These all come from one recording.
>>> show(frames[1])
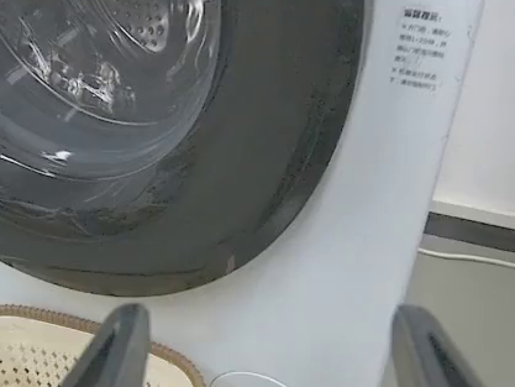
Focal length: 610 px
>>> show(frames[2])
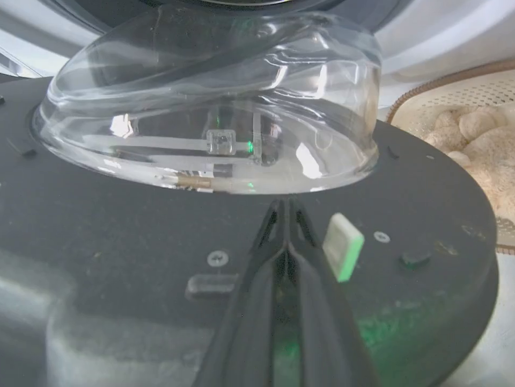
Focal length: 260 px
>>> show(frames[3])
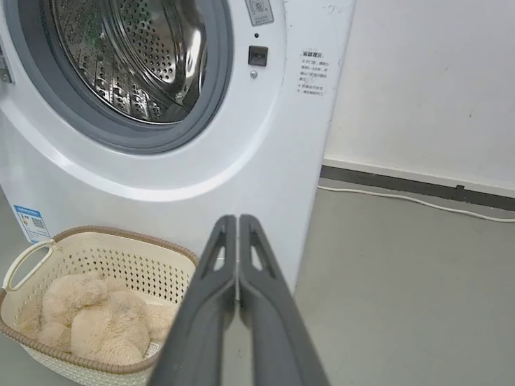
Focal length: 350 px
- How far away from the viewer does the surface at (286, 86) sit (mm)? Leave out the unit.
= 407
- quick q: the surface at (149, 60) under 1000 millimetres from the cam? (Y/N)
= Y
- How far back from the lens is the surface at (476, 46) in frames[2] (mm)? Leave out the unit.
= 260
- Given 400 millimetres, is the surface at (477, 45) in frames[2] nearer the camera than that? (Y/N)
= Y
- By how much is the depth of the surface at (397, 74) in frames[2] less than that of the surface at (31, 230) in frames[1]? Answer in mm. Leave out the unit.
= 165
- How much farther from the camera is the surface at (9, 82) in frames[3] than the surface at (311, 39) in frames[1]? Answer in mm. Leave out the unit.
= 155
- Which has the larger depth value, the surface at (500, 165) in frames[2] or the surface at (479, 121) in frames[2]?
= surface at (479, 121) in frames[2]
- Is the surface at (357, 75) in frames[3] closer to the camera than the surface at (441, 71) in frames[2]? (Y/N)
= N
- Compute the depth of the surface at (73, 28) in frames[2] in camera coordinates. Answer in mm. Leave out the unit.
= 301
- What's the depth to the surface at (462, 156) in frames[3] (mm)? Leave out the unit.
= 958
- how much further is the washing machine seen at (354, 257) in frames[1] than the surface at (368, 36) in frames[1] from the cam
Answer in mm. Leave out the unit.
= 91
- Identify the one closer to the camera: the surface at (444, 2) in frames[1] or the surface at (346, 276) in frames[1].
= surface at (444, 2) in frames[1]
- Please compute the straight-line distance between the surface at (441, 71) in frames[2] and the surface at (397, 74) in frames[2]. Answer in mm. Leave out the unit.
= 57
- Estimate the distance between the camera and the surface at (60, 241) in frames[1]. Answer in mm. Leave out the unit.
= 521
